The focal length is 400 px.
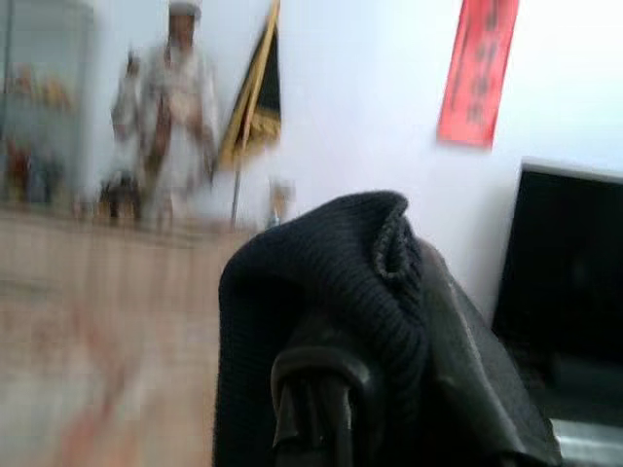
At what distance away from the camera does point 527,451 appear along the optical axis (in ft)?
0.208

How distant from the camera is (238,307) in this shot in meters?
0.080

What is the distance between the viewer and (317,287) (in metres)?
0.064

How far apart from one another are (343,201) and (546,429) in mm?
57

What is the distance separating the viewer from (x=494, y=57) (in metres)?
1.349

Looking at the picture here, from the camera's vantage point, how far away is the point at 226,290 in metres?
0.081

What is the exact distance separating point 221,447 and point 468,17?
158.4 cm

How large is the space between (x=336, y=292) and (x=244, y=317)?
0.028 meters

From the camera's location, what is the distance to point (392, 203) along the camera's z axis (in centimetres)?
7.2

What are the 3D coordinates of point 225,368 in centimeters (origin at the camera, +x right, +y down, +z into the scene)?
(-1.9, 3.1, 8.6)

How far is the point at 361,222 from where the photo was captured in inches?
2.80

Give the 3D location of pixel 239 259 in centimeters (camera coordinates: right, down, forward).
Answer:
(-1.5, 0.7, 8.0)

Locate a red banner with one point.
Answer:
(478,68)

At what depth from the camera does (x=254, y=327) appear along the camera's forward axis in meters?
0.081
